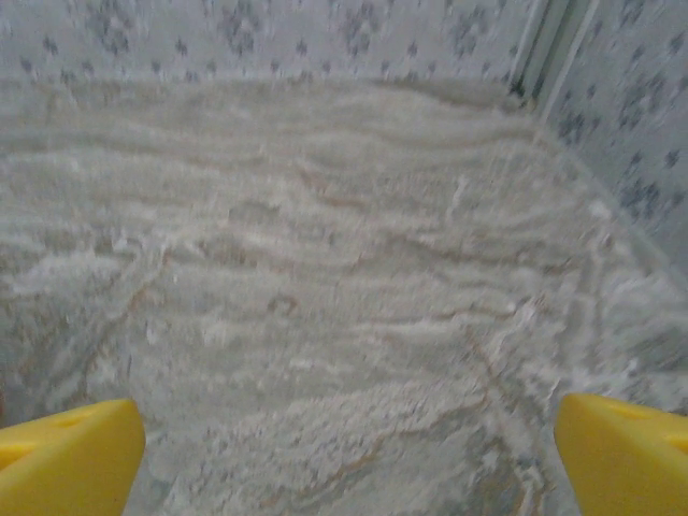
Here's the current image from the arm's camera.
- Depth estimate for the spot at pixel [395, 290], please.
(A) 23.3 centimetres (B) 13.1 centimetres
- A
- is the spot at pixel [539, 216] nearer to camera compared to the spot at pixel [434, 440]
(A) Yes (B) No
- B
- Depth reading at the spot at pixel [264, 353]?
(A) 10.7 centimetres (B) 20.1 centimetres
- B
